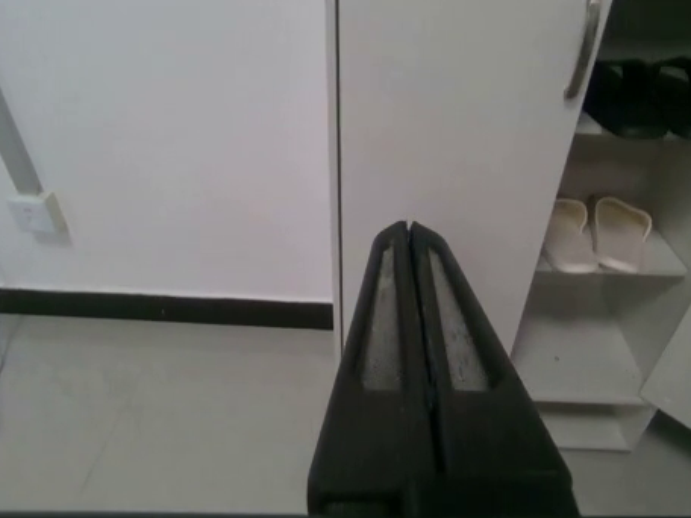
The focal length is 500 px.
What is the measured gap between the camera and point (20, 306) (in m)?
1.165

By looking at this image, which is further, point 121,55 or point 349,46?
point 121,55

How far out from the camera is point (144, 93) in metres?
0.854

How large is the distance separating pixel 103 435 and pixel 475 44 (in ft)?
3.024

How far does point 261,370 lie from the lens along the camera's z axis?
105.4 centimetres

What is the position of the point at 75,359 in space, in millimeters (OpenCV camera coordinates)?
(-580, 217, 1085)

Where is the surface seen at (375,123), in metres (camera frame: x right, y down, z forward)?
(0.032, -0.148, 0.540)

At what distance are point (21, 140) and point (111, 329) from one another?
439mm

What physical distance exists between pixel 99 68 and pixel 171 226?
0.312 m

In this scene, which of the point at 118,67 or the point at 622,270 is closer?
the point at 622,270

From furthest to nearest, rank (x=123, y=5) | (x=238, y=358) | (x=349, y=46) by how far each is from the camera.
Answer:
(x=238, y=358), (x=123, y=5), (x=349, y=46)

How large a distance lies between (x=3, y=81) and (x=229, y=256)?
0.486m

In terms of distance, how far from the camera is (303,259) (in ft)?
3.421

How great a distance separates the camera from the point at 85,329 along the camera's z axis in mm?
1145

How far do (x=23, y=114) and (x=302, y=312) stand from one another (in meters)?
0.639

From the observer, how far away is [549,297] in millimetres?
1001

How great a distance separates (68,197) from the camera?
38.96 inches

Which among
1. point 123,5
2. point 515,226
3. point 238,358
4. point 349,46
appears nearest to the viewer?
point 349,46

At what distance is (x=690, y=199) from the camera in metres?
0.728

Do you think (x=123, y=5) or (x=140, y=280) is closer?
(x=123, y=5)

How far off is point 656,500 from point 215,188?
982 millimetres

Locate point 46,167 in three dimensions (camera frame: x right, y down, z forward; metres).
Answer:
(-0.562, -0.172, 0.954)

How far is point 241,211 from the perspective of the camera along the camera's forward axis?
98.0cm
